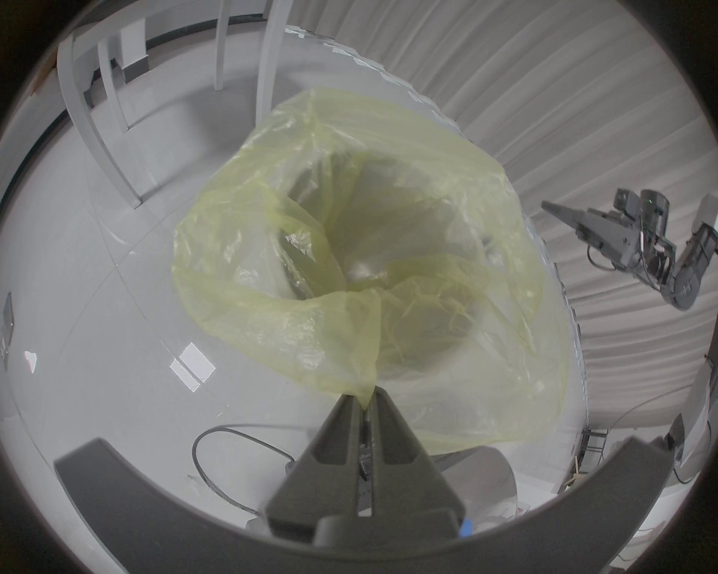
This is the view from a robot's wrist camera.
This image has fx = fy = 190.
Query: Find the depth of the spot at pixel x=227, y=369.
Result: About 27.4 centimetres.
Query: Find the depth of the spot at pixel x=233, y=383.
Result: About 27.2 centimetres.
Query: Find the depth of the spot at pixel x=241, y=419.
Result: About 26.0 centimetres.
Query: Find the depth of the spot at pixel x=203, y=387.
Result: About 24.8 centimetres.
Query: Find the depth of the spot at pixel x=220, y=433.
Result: About 23.7 centimetres.
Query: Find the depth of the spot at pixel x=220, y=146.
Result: About 34.1 centimetres.
